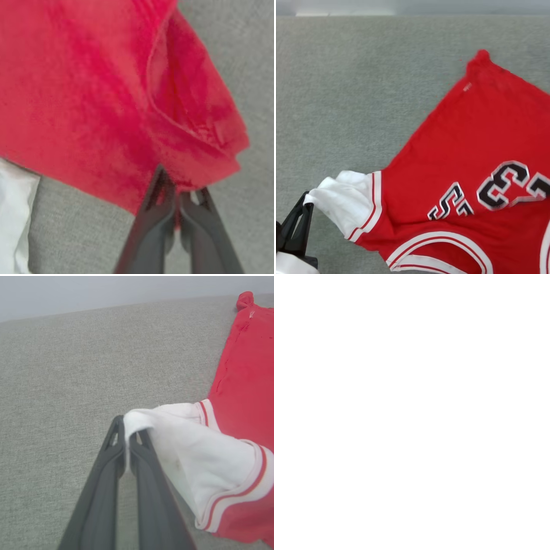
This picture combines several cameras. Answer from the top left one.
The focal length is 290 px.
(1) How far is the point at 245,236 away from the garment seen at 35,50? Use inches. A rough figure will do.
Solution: Roughly 7 inches.
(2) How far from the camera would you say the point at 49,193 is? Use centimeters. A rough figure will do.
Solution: Roughly 20 centimeters.
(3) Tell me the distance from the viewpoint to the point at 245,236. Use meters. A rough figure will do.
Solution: Roughly 0.20 meters.
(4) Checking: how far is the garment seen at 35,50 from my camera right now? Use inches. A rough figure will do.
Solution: Roughly 7 inches.
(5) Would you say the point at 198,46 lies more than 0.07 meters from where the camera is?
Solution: Yep.
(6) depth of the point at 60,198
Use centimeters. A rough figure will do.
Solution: Roughly 20 centimeters.
